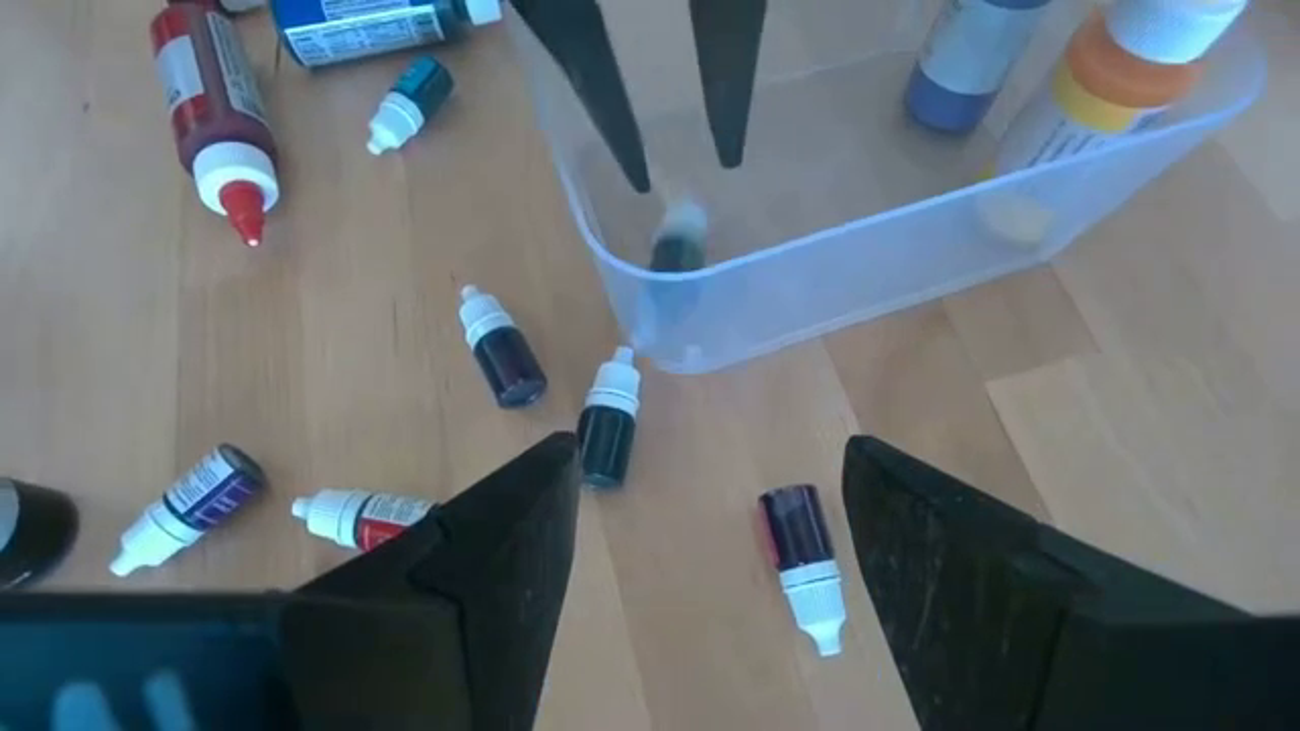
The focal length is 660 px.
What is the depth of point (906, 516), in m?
0.09
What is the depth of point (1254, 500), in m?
0.21
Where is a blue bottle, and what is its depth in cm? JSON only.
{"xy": [982, 29], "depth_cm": 23.4}
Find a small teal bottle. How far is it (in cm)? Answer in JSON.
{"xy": [417, 94], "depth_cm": 27.6}
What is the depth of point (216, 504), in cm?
21.0
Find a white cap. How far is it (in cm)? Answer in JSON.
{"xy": [1166, 31], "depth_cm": 17.5}
